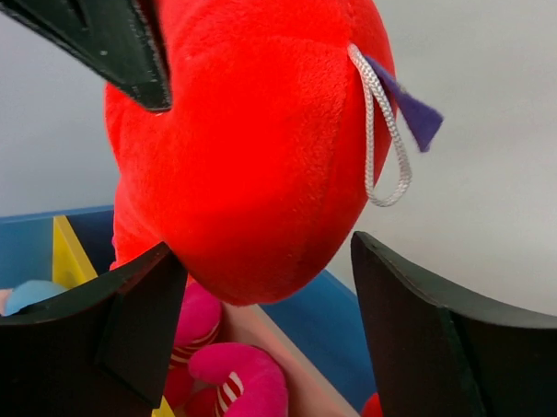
Trimming the picture from its right side, which would disappear sooner: the red plush at 245,177 or the toy at 7,301? The red plush
If this photo were printed on clear film and viewed from the front, would the toy at 7,301 be on the right or left of the red plush at 245,177? Left
If a photographer sorted just the red plush at 245,177 and the toy at 7,301 into near and far layers, would the red plush at 245,177 go in the foreground or the background? The foreground
Ranked by vertical place in the image, with rank 1 nearest the top edge, which of the plush doll at 247,379 or the toy at 7,301 has the higher-numbered rank? The plush doll
